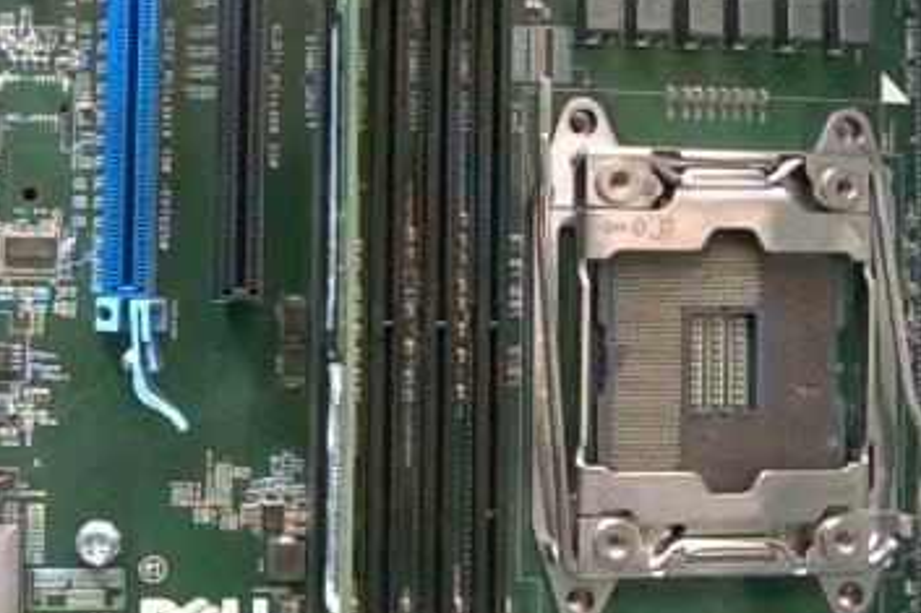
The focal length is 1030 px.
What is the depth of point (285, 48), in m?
0.200
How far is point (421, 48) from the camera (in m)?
0.199
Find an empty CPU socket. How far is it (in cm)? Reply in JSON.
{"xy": [724, 350], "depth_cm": 20.3}
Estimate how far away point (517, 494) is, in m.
0.199
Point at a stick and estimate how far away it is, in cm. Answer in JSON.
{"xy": [340, 256], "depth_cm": 19.1}
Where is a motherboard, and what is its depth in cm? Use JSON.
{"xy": [173, 512], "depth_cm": 19.5}
